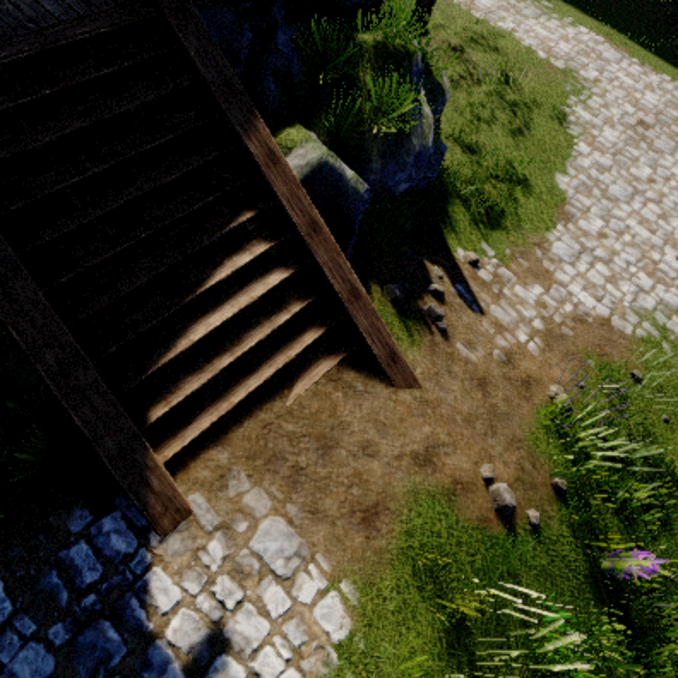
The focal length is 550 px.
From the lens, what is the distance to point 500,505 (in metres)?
6.52

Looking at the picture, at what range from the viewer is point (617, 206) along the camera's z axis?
40.3ft

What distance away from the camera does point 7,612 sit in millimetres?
4377

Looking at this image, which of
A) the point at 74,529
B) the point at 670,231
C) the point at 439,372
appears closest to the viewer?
the point at 74,529

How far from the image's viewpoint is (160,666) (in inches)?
176

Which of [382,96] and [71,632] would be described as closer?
[71,632]

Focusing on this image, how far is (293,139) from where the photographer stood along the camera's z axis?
676 cm

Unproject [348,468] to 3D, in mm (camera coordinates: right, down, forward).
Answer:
(73, 1326, 5852)

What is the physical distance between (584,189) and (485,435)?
7820mm

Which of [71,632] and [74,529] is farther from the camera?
[74,529]

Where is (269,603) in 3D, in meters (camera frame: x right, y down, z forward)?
(-0.63, 2.30, 4.95)

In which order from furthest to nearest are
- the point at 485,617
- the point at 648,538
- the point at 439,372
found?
the point at 648,538, the point at 439,372, the point at 485,617

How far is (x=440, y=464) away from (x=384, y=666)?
2120 millimetres

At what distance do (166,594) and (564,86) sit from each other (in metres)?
15.1

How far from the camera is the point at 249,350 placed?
5787mm

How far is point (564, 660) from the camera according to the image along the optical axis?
6.03 meters

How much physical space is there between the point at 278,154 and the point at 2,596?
16.2 feet

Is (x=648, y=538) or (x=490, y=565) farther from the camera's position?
(x=648, y=538)

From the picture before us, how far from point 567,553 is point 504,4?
53.0 ft

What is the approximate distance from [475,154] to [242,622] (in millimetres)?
10495

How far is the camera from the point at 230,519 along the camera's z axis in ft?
17.0

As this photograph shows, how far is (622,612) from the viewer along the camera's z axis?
24.6ft

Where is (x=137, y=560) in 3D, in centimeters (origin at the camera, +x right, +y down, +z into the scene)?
(-177, 192, 481)
